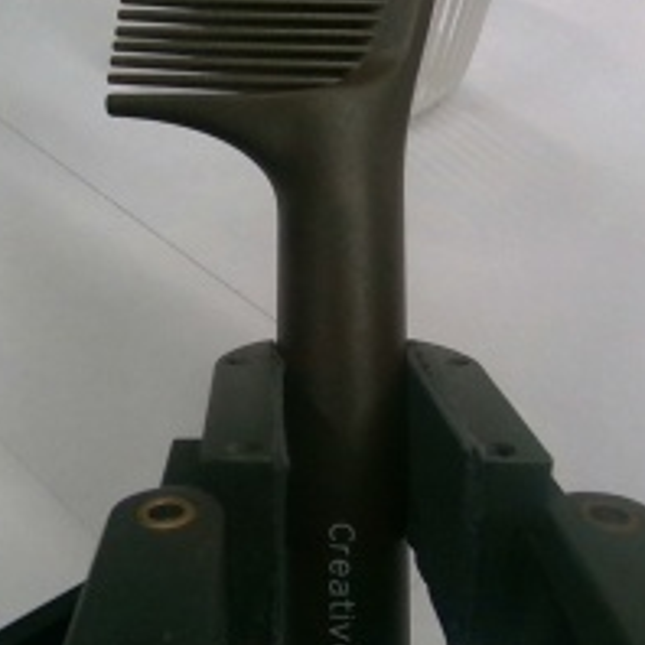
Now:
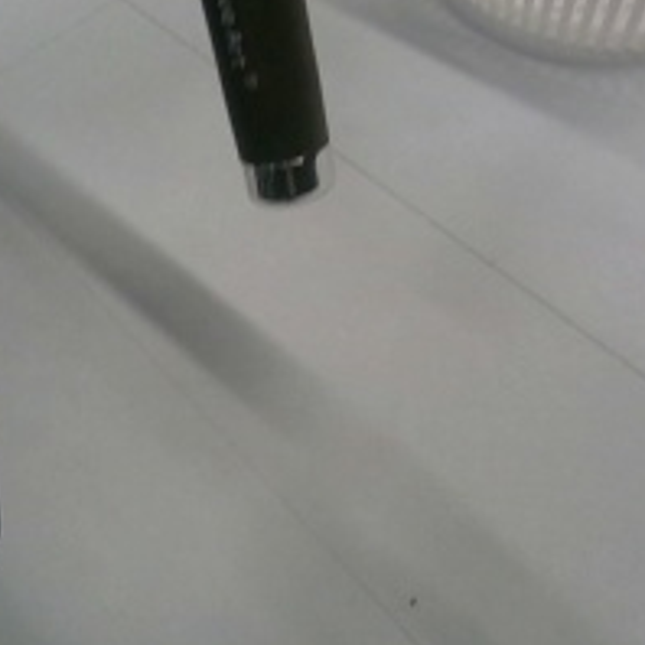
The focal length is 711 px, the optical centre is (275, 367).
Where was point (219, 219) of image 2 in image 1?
[7, 259]
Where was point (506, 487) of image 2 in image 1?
hidden
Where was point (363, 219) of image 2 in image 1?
[134, 258]
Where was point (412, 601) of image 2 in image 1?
hidden
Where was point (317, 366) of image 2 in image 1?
[88, 380]
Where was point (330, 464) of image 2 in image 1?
[96, 460]
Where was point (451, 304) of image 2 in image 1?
[204, 326]
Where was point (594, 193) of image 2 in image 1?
hidden
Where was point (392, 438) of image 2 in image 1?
[150, 436]
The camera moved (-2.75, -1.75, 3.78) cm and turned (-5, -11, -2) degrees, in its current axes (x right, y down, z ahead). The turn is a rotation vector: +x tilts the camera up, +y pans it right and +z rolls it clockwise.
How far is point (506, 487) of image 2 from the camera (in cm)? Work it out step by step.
Match in image 1: hidden, so can't triangulate
Depth by eye ≈ 17.8 cm
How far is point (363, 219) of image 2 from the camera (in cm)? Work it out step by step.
Match in image 1: (134, 258)
Lens distortion: small
Without the rotation = (134, 258) rotated by (5, 11, 2) degrees = (276, 193)
Parallax in x = 276 - 363 = -87 px
Pixels from centre = 276 - 275 = 1 px
Depth = (focal length × move right - pixels from centre × move ahead) / parallax = (711 × (-2.75) - 1 × 3.78) / (-87) = (-1955.25 - 3.78) / (-87) = -1959.03 / (-87) = 22.5 cm
